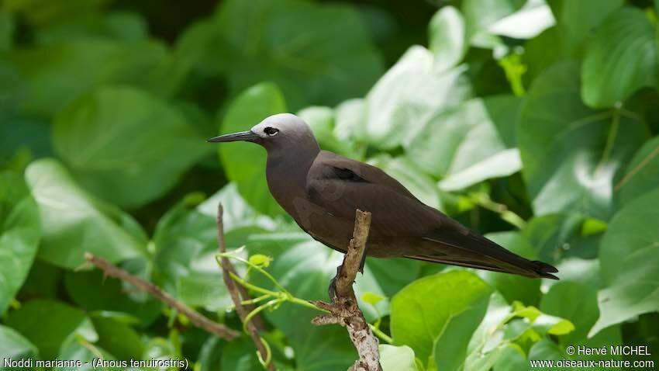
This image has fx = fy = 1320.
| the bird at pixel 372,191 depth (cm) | 98 |
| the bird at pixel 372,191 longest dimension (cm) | 27 |
